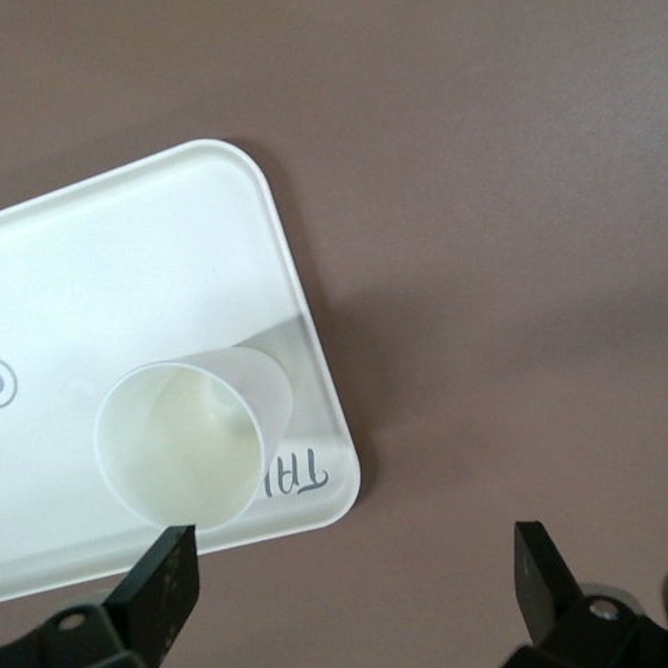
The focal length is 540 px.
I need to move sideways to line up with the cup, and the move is 0.101 metres left.
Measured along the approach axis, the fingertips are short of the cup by 0.137 metres.
